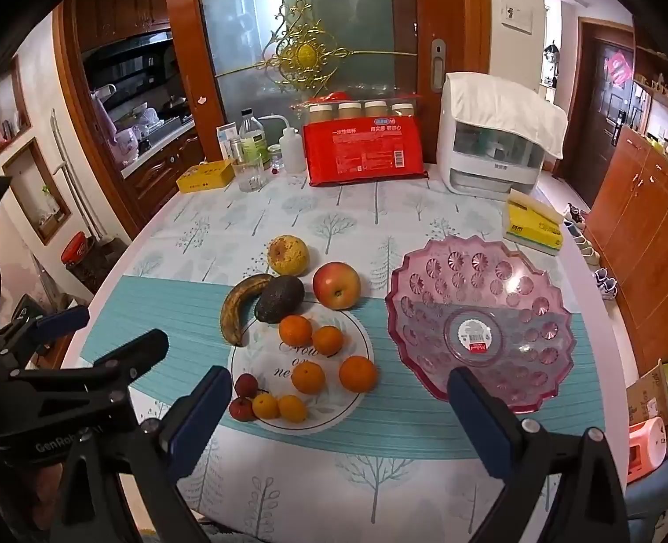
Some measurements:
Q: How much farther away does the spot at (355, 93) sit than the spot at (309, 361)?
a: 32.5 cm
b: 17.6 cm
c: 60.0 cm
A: a
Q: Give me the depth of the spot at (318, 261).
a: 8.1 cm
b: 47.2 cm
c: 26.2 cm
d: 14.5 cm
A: b
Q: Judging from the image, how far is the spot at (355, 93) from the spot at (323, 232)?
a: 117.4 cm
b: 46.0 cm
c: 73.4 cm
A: b
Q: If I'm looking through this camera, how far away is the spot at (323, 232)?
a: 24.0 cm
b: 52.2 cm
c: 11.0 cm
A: b
